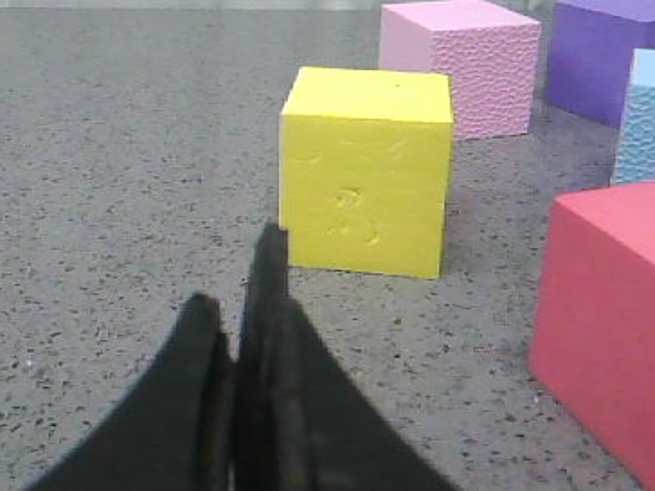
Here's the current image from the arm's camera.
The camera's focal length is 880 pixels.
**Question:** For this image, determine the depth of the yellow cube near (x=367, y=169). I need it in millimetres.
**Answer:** It's roughly 315 millimetres from the lens.

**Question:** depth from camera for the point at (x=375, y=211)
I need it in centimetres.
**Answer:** Close to 32.2 centimetres.

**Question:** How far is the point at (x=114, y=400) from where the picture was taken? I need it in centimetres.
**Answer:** It's 26.1 centimetres away.

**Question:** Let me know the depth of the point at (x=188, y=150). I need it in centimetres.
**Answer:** Maybe 43.9 centimetres.

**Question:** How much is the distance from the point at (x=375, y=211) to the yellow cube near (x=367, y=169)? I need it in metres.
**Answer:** That's roughly 0.016 metres.

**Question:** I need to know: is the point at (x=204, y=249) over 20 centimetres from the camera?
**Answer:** Yes

